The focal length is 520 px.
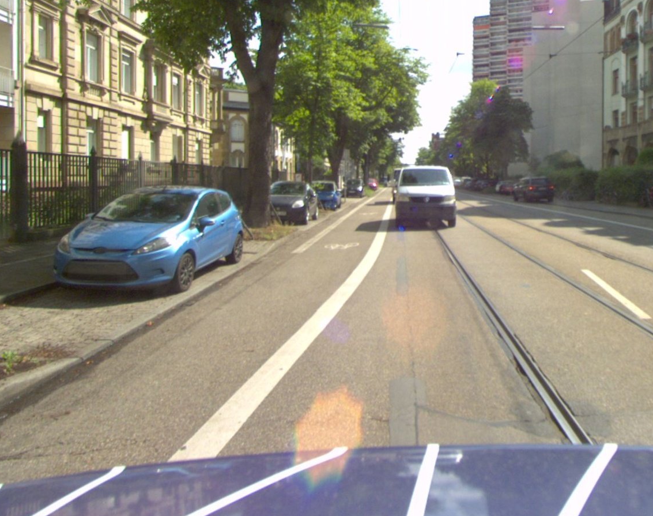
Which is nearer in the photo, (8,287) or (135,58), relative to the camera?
(8,287)

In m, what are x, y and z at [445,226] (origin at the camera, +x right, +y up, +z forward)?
(4.06, 1.03, 17.09)

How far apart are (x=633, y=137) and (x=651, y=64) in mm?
5794

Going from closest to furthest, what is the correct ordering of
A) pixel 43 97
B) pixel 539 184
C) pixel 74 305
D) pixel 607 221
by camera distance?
pixel 74 305 → pixel 607 221 → pixel 43 97 → pixel 539 184

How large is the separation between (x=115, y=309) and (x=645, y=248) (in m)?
10.6

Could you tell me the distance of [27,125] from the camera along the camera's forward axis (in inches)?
858

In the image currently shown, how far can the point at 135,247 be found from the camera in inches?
305

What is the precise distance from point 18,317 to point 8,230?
5.71 meters

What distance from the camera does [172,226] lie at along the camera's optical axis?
8664 millimetres

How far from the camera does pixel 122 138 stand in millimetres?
28400

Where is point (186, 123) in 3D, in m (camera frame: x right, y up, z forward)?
(-8.57, 8.77, 35.49)

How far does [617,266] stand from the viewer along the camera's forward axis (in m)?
8.99

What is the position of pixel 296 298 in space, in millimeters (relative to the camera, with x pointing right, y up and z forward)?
(-324, -551, 7901)

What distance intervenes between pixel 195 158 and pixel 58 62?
14125 millimetres

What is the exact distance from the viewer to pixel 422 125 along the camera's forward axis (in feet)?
188

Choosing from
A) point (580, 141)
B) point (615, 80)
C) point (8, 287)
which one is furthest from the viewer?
point (580, 141)

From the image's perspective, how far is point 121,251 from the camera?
301 inches

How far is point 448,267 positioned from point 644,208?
1858cm

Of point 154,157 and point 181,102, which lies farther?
point 181,102

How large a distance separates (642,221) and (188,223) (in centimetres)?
1688

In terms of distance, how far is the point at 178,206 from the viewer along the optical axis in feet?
29.6

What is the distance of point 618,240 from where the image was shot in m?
12.5

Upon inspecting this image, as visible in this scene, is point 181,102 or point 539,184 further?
point 181,102
